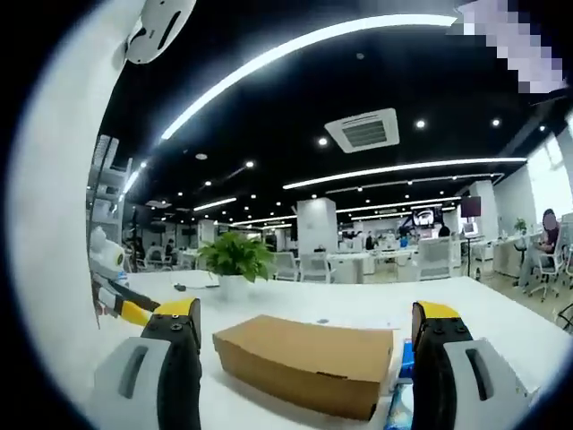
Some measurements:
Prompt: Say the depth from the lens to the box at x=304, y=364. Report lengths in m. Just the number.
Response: 0.200

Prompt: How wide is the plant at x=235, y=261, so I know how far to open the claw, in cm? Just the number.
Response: 19.1

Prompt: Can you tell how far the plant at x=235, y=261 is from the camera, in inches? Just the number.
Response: 30.2

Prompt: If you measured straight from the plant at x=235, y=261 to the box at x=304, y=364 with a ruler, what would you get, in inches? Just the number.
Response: 25.1

